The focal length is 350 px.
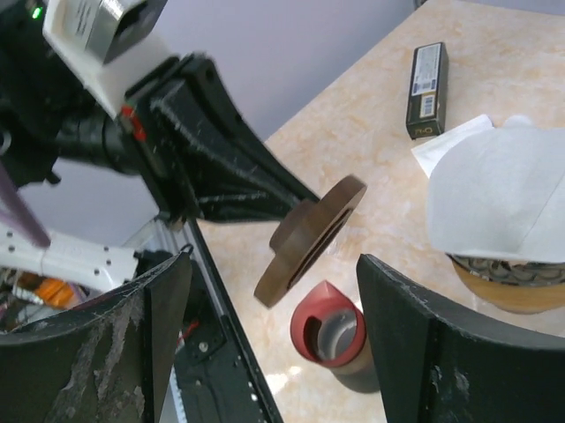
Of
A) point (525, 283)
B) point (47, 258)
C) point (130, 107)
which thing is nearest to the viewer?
point (130, 107)

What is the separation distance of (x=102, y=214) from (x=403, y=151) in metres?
0.642

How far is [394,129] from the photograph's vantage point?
59.7cm

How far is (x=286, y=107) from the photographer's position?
81.1cm

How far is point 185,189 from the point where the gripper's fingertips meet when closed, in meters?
0.103

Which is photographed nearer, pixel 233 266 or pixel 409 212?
pixel 409 212

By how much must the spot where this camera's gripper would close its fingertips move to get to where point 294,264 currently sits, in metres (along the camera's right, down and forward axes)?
(0.010, 0.006, 0.031)

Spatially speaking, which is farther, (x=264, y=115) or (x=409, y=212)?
(x=264, y=115)

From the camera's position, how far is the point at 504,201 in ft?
0.842

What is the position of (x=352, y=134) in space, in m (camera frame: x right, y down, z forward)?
(0.130, -0.149, 0.642)

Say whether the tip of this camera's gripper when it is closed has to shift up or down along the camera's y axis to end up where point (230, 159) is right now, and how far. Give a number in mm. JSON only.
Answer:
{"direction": "up", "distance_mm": 54}

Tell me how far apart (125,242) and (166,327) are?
79.6 centimetres

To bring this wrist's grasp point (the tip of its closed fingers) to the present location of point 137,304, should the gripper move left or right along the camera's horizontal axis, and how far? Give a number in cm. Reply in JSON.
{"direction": "left", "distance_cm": 3.5}

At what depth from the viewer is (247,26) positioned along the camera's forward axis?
26.44 inches

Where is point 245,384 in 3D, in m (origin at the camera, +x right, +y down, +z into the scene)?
(-0.051, 0.240, 0.484)

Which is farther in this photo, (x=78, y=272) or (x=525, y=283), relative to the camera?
(x=78, y=272)

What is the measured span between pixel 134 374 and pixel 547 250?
0.217 metres

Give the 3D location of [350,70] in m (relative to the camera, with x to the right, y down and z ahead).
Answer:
(0.149, -0.312, 0.748)

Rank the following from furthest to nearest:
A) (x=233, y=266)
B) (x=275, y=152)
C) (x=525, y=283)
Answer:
1. (x=275, y=152)
2. (x=233, y=266)
3. (x=525, y=283)

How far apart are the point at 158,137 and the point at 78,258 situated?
35.7 cm

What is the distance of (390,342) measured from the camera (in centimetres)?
10.6

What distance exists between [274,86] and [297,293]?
47.4 cm

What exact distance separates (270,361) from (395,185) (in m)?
0.321

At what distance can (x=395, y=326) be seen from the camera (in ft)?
0.334

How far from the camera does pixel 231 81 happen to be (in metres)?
0.721

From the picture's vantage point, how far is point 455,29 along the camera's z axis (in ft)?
2.127

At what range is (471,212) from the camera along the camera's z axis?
0.232 m
